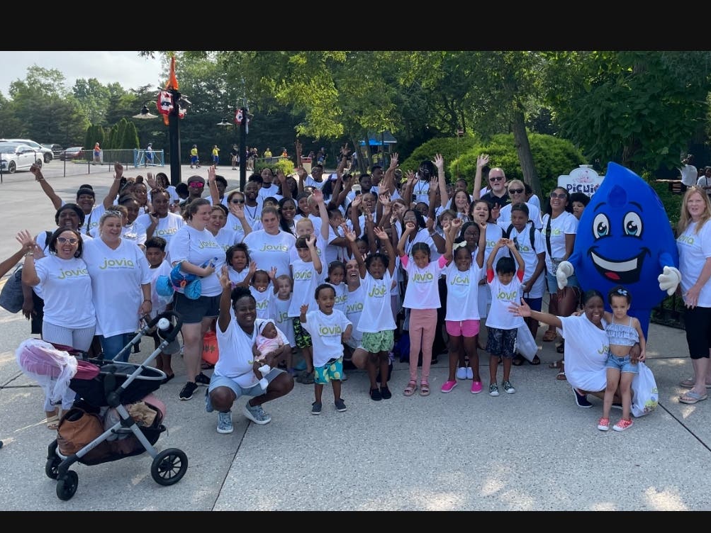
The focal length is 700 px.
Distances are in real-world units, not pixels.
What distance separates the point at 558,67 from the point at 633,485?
7.81 metres

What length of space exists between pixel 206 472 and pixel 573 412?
3.00m

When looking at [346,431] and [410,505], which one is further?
[346,431]

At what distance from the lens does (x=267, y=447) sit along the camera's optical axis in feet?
17.3

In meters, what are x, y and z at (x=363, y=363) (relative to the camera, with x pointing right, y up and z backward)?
(0.07, -0.87, -6.26)

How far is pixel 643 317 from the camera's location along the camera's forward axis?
6158mm

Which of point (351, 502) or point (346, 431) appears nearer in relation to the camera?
point (351, 502)

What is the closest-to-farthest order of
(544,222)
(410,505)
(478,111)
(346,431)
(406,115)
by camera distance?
(410,505), (346,431), (544,222), (478,111), (406,115)

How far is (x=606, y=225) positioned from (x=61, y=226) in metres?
4.79

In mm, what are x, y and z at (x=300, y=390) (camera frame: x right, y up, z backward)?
(-514, -1157, -6467)

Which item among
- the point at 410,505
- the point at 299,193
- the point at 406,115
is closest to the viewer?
the point at 410,505

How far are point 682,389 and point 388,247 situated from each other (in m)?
2.96

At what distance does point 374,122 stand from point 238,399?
51.3ft

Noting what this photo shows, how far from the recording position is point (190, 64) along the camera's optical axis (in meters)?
52.2

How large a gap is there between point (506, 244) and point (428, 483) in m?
2.61

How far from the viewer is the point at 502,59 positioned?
34.8 feet

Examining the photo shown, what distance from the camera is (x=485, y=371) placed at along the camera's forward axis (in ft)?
22.4

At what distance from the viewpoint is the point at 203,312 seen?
21.0 feet

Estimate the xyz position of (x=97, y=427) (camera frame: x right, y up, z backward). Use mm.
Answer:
(-1716, -1073, -4646)

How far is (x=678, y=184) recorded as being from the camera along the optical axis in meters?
12.4

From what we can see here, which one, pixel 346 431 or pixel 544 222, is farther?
pixel 544 222

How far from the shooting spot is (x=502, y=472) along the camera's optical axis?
4750 mm

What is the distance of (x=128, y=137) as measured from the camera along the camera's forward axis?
158 feet
